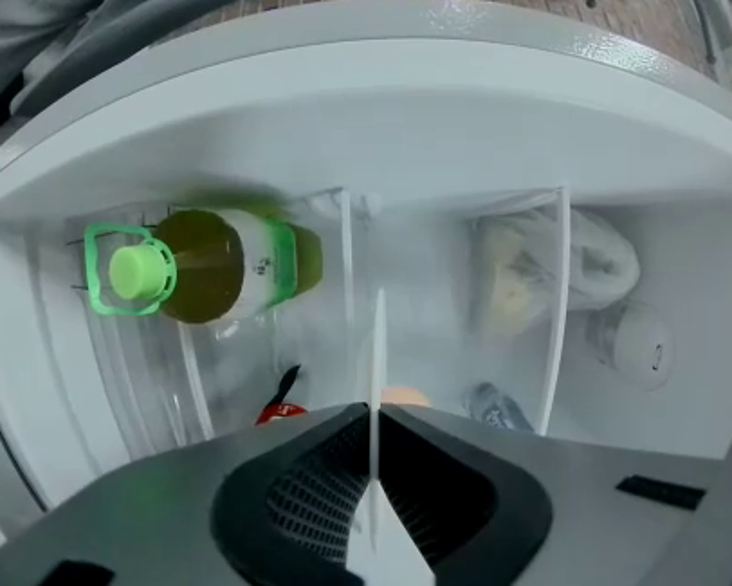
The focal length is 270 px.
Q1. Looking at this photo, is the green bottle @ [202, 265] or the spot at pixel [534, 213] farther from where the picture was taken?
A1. The spot at pixel [534, 213]

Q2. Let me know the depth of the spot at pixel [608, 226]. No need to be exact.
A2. 11 inches

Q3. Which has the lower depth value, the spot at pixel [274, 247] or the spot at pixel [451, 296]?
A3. The spot at pixel [274, 247]

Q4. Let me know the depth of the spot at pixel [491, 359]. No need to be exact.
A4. 21 inches

